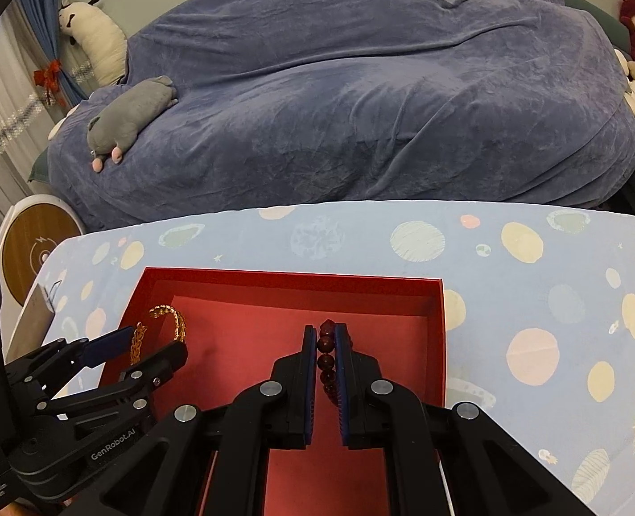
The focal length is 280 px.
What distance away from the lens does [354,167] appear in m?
0.675

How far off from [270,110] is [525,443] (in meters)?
0.755

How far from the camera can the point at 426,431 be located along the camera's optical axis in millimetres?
52

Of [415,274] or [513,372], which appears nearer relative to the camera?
[513,372]

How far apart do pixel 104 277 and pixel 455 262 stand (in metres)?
0.431

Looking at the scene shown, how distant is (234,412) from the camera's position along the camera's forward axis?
6.0cm

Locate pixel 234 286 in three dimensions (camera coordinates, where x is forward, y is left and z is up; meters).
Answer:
(0.208, 0.065, -0.022)

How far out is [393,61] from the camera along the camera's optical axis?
0.669 meters

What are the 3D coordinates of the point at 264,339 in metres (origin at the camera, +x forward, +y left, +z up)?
(0.206, 0.041, -0.063)

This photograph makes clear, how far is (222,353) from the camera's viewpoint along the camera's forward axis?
8.12 inches

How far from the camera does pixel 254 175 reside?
708 mm

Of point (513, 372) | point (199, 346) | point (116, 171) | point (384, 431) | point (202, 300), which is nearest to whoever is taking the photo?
point (384, 431)

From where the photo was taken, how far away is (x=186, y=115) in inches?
30.20

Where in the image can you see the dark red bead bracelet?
(326, 361)

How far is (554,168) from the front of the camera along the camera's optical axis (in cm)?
52.1

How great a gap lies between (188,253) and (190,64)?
114.2 centimetres

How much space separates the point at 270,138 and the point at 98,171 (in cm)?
73.2

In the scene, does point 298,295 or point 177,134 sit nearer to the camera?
point 298,295
